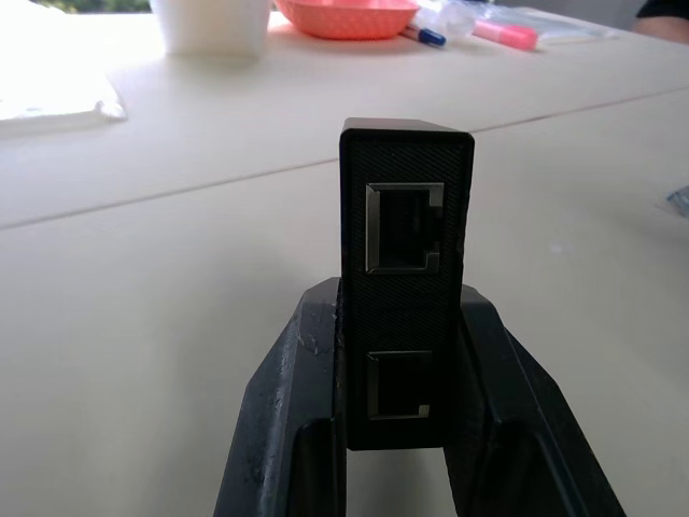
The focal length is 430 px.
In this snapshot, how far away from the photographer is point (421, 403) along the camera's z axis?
2.99 inches

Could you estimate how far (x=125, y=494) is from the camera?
93mm

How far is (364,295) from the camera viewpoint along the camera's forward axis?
2.85 inches

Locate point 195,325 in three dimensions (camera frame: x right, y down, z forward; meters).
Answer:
(-0.047, 0.021, 0.134)

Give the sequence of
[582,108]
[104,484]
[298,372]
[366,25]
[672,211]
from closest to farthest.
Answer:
[298,372] → [104,484] → [672,211] → [582,108] → [366,25]

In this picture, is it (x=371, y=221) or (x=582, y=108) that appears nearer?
(x=371, y=221)

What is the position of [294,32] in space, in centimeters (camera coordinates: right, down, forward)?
(-5.6, -25.7, 47.1)

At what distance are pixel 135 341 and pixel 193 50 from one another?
33.2cm

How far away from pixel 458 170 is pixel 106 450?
10.3 cm

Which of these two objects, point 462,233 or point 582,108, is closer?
point 462,233

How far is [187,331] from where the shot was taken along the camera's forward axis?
0.132 meters

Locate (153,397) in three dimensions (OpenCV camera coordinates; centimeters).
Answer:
(-5.1, 3.7, 11.3)

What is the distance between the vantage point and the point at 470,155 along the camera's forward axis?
6.9cm

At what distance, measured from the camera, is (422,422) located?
0.252 feet

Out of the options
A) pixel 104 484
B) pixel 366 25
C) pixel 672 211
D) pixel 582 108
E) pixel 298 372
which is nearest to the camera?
pixel 298 372

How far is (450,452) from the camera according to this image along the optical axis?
0.075 meters

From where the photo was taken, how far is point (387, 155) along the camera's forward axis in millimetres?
69

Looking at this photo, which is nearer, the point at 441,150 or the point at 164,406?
the point at 441,150

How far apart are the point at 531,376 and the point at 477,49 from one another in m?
0.506

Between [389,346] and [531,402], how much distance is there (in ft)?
0.078

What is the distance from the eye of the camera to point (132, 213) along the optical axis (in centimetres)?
18.3

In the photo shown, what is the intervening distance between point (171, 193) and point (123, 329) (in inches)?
3.41

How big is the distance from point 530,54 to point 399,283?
1.706 ft
